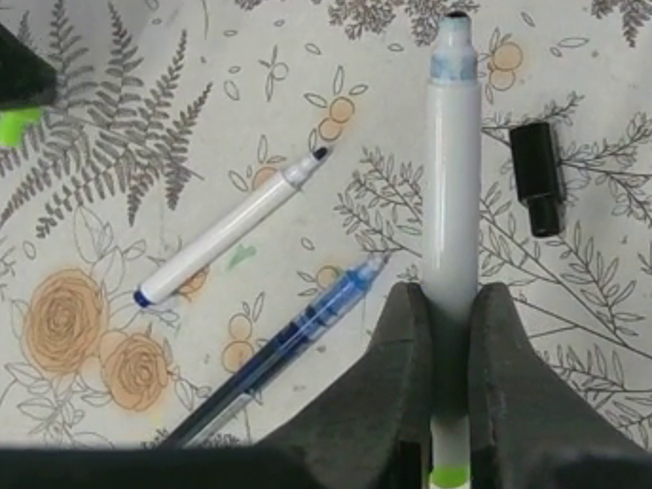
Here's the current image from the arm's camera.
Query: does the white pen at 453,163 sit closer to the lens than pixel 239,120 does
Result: yes
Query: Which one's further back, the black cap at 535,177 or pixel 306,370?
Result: pixel 306,370
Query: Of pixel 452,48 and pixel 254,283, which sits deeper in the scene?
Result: pixel 254,283
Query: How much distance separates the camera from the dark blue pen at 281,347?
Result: 27.2 cm
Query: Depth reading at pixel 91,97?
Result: 34.5 cm
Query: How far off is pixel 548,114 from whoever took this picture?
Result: 24.9 cm
